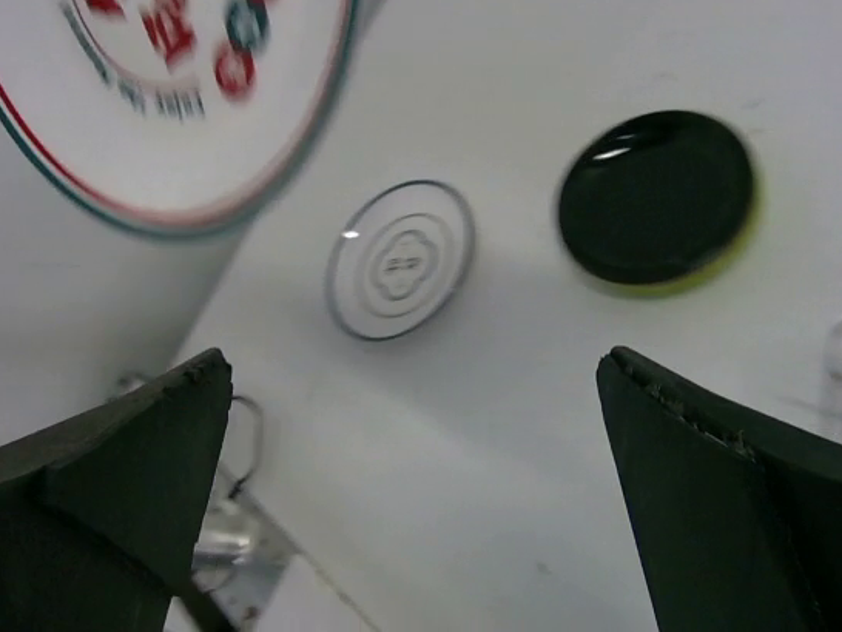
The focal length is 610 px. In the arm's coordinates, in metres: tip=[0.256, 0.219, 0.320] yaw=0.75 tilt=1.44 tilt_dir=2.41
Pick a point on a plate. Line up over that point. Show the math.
Plate: pixel (158, 37)
Where the gripper would land: (721, 531)
Offset right in the image ~ -0.060 m
Offset up in the image ~ 0.109 m
Image right, in the arm's axes = (cos(yaw), sin(yaw)) = (cos(0.75), sin(0.75)) = (0.732, 0.682)
Image up, in the arm's axes = (-sin(yaw), cos(yaw)) = (-0.682, 0.732)
Move = offset right * image right + offset up * image up = -0.060 * (0.732, 0.682) + 0.109 * (-0.682, 0.732) = (-0.118, 0.039) m
Target = tip + move = (0.256, 0.219) + (-0.118, 0.039) = (0.138, 0.258) m
Distance to move = sqrt((-0.118)**2 + 0.039**2) = 0.124 m
Lined up before the move (within 0.02 m)? 0.124 >= 0.02, so no
